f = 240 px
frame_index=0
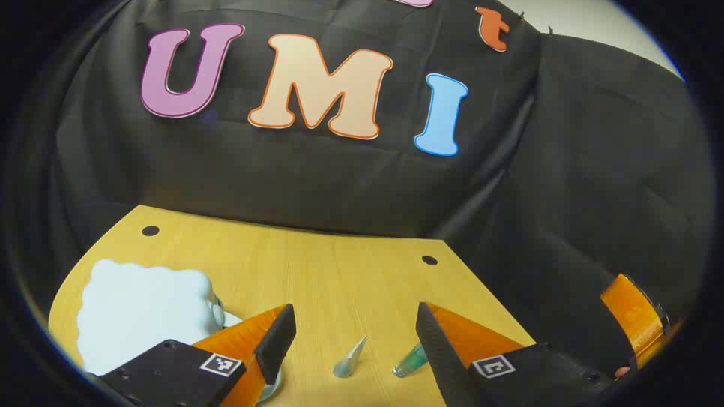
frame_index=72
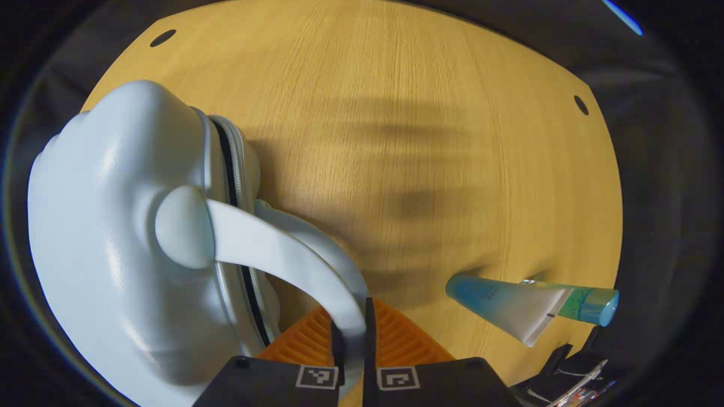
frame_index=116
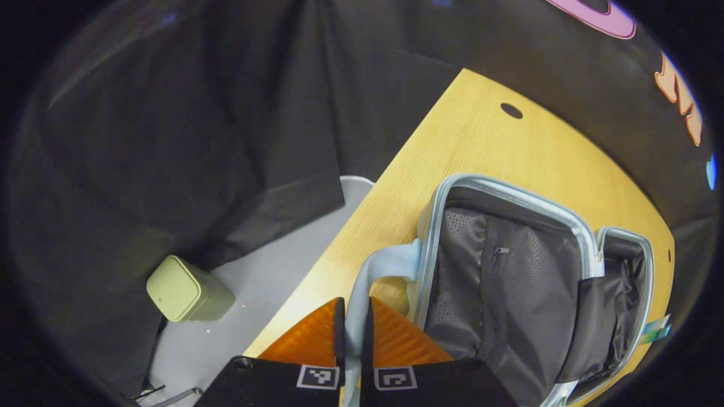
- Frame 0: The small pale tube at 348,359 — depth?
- 25.2 cm.
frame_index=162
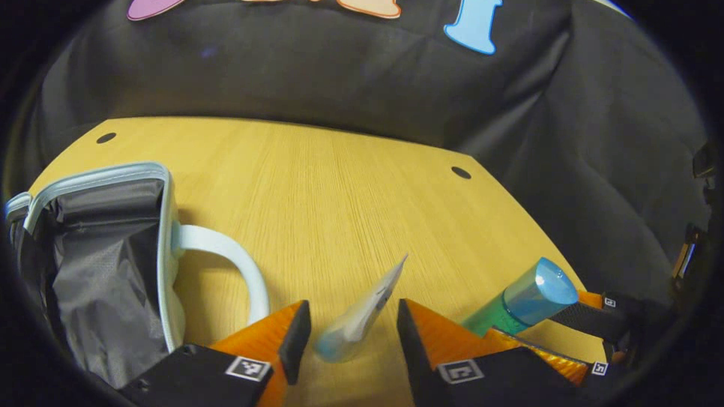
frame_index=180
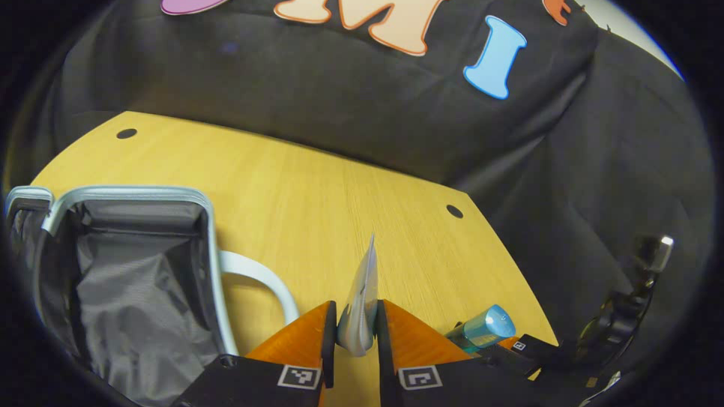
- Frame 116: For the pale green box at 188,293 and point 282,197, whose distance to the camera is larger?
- Point 282,197.
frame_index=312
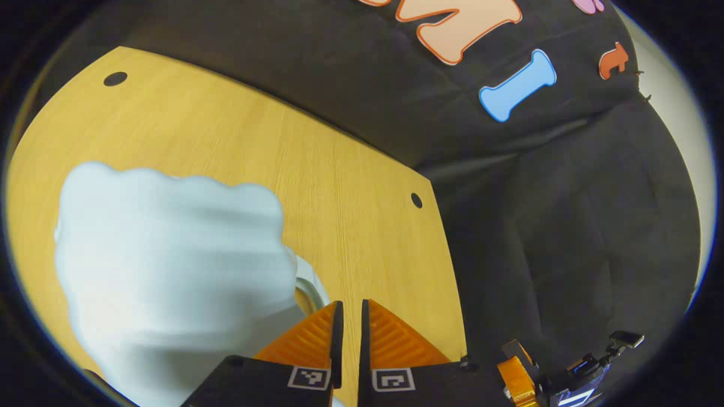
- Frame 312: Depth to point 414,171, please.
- 83.1 cm.
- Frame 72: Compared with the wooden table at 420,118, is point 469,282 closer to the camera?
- Yes.
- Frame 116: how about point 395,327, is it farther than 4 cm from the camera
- Yes.
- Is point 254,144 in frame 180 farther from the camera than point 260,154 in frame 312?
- Yes.
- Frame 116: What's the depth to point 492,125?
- 36.0 cm.
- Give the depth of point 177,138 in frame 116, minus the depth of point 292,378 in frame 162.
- 30.5 cm.
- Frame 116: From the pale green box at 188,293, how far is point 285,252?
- 46.1 cm.
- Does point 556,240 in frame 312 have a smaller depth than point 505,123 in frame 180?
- No.
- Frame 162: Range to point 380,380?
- 14.3 cm.
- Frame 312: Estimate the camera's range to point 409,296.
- 48.5 cm.
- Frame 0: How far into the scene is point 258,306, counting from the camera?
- 39.4 cm.
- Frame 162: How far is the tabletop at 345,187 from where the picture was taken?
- 36.5 cm.
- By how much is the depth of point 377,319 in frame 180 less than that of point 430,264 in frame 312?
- 48.9 cm.
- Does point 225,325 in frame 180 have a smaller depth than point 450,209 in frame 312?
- Yes.
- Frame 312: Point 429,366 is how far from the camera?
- 6.7 cm.
